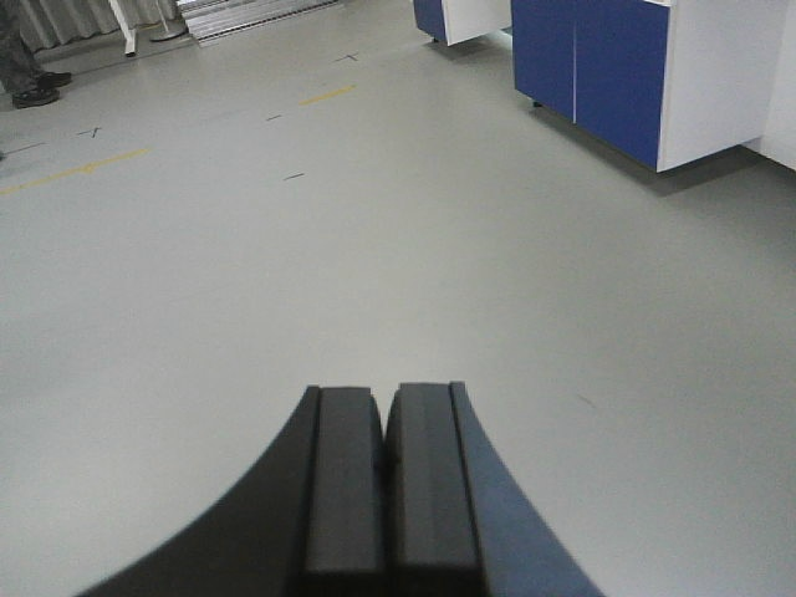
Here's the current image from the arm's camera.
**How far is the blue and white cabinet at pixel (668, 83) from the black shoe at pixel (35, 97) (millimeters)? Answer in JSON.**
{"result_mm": 3365}

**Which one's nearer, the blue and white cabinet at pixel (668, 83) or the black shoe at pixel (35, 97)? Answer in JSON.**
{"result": "blue and white cabinet"}

